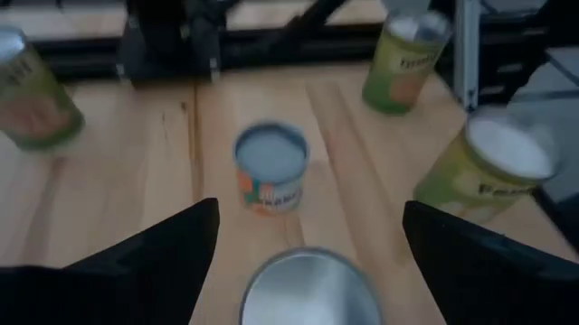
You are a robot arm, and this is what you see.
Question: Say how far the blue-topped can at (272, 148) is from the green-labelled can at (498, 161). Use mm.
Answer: Approximately 163 mm.

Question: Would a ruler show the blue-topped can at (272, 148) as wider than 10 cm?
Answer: No.

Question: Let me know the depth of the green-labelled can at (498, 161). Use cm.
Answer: 19.6 cm, roughly.

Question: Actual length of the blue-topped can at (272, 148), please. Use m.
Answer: I make the blue-topped can at (272, 148) about 0.083 m.

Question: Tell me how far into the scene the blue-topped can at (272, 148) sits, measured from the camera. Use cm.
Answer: Estimated at 24.6 cm.

